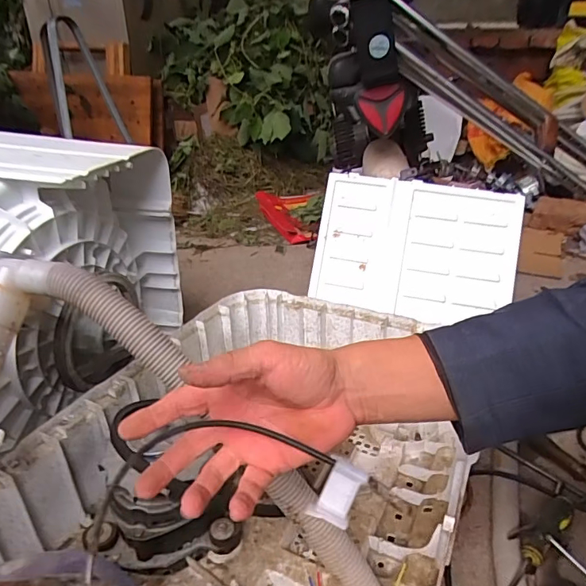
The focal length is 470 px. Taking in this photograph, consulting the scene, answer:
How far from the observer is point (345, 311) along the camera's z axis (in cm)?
74.3

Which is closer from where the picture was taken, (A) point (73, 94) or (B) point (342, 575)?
(B) point (342, 575)

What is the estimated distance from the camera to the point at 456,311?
2.703ft

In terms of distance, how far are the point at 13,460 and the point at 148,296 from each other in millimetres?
401

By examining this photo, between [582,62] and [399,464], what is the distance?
185.4 centimetres

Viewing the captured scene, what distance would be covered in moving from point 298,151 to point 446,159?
0.595m

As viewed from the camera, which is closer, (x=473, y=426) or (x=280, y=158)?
(x=473, y=426)

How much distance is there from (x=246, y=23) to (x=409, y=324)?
1.306 meters

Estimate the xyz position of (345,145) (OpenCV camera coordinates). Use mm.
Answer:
(140, -396, 1265)

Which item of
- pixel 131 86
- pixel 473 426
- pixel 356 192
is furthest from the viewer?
pixel 131 86

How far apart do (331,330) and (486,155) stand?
4.476 feet

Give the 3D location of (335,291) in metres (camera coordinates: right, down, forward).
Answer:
(0.078, -0.002, 0.859)

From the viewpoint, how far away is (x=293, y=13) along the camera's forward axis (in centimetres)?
171.5

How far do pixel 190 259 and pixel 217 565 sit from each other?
0.959 meters

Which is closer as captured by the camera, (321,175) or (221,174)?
(221,174)

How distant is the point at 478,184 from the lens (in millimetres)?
1761

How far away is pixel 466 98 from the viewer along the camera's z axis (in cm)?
73.5

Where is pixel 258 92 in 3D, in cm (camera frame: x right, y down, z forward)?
(-11.9, -68.8, 161.7)

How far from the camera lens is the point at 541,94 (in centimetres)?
179.2

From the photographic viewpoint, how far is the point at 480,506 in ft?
2.138

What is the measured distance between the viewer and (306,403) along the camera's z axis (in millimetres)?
334

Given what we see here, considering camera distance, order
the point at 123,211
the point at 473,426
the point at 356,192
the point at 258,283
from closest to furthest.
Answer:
the point at 473,426
the point at 123,211
the point at 356,192
the point at 258,283

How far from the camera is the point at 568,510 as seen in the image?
1.905 ft
